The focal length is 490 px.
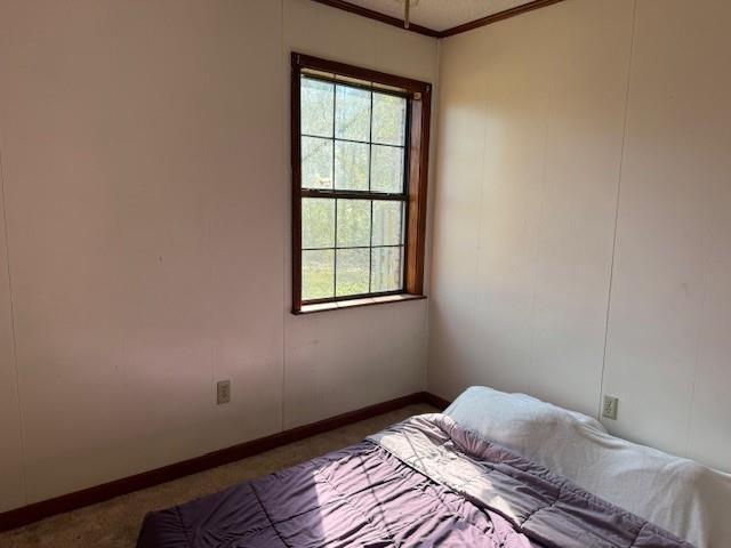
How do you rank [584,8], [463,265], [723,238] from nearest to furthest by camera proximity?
[723,238] → [584,8] → [463,265]

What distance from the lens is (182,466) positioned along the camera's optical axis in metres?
2.48

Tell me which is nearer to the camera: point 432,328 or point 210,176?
point 210,176

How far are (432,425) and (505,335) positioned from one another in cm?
81

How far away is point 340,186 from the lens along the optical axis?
2.96 meters

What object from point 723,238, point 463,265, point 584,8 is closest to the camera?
point 723,238

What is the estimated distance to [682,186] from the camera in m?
2.17

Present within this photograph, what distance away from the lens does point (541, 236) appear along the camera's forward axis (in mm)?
2738

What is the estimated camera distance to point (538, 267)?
109 inches

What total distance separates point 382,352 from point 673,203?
6.00 ft

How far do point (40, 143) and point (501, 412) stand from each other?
2.36 m

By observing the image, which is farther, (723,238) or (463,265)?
(463,265)

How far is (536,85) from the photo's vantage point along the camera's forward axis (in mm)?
2707

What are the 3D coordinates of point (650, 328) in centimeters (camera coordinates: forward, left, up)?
(232, -134, -25)

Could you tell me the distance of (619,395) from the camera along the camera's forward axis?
245 cm

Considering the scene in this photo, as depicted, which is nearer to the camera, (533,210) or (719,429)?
(719,429)

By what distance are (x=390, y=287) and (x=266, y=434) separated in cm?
124

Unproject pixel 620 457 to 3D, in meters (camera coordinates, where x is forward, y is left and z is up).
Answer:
(2.13, -1.10, -0.79)

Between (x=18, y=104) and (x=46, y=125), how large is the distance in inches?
4.3

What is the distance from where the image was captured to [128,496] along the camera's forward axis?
230 cm

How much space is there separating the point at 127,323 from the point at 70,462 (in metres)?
0.65

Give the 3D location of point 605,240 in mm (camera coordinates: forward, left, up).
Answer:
(2459, -1199, 168)

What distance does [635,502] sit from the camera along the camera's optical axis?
1.94 meters
